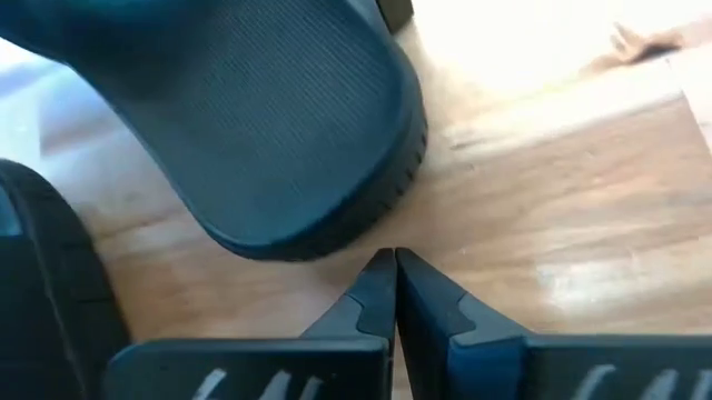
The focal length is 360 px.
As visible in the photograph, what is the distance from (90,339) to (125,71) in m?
0.096

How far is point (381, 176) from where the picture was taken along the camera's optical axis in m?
0.091

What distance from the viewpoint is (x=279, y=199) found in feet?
0.313

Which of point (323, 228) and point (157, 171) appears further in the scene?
point (157, 171)

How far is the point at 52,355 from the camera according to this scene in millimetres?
111

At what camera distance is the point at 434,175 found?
11.6 cm

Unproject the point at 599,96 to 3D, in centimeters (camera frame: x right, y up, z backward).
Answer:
(6.9, 3.1, -10.4)

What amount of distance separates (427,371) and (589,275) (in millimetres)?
59

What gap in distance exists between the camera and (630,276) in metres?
0.096

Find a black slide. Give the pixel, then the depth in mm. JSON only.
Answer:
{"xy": [290, 133], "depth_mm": 102}

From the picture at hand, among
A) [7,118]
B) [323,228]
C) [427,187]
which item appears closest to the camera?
[323,228]

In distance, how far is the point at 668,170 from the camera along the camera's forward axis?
3.81 inches

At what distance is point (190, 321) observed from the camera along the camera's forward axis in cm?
13.4

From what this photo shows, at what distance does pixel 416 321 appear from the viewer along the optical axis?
0.078 meters

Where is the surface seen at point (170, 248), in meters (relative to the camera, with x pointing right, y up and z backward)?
(-0.076, -0.019, -0.142)

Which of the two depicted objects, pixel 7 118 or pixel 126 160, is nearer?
pixel 126 160

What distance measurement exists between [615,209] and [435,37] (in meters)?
0.077

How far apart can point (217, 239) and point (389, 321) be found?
5.7cm
